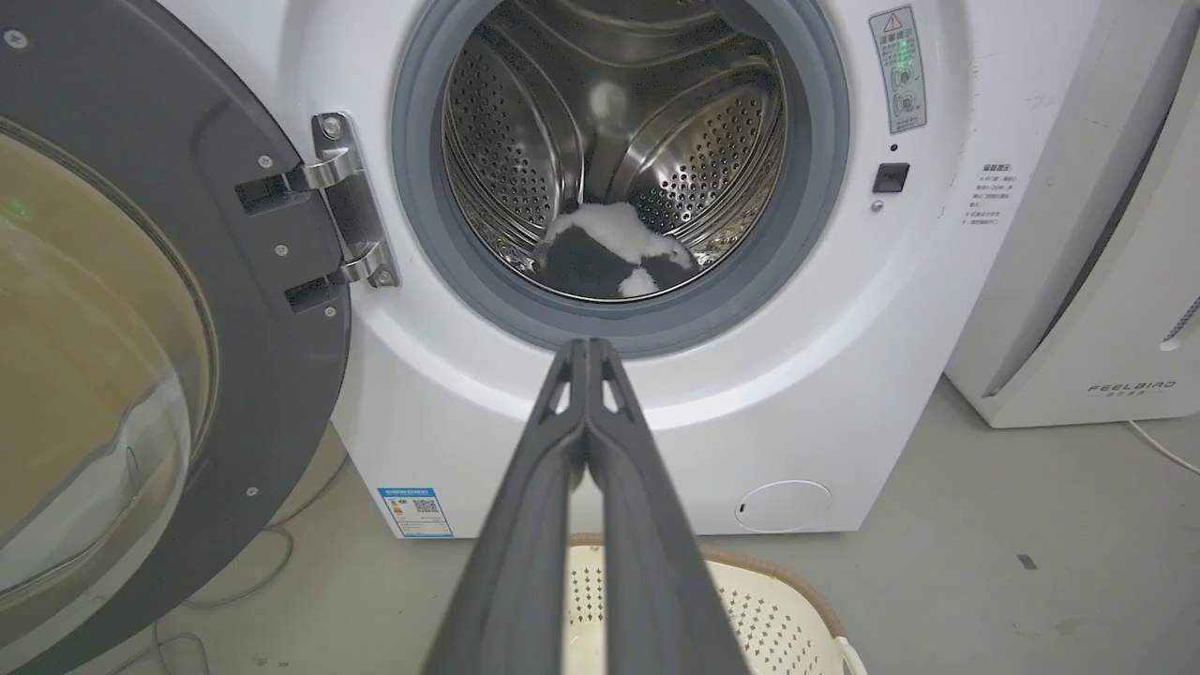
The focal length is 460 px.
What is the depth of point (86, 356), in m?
0.200
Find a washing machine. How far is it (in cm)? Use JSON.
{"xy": [293, 167], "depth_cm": 30.3}
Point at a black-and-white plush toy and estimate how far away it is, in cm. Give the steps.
Pixel: (606, 261)
Endpoints: (533, 253), (686, 248)
Apparent span = sqrt((686 - 533)**2 + (253 - 248)**2) = 153 px
True span ~ 20.7 cm
Depth = focal length * true span / apparent span = 460 * 20.7 / 153 = 62.2 cm
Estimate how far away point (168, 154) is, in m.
0.248
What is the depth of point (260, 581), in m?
0.607
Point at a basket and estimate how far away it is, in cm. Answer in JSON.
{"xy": [785, 622], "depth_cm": 43.9}
